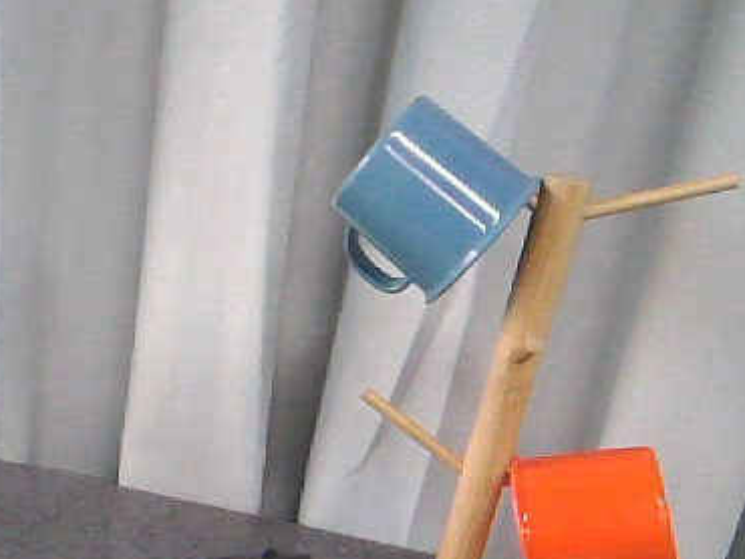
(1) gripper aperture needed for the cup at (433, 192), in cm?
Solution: I'd put it at 6.7 cm.
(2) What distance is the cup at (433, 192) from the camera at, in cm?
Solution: 42.9 cm or so.
